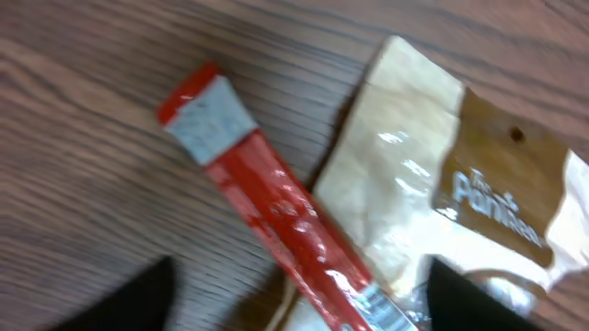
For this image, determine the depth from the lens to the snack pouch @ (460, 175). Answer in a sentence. The distance between the lens and the snack pouch @ (460, 175) is 13.3 cm.
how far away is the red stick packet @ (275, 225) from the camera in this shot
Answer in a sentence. The range from the camera to the red stick packet @ (275, 225) is 12.4 cm.
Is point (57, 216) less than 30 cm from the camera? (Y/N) Y
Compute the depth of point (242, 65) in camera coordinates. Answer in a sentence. Point (242, 65) is at a depth of 13.0 cm.
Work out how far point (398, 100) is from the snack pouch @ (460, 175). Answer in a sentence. The real-world distance between point (398, 100) and the snack pouch @ (460, 175) is approximately 4.4 cm.
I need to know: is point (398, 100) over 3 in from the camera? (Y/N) Y
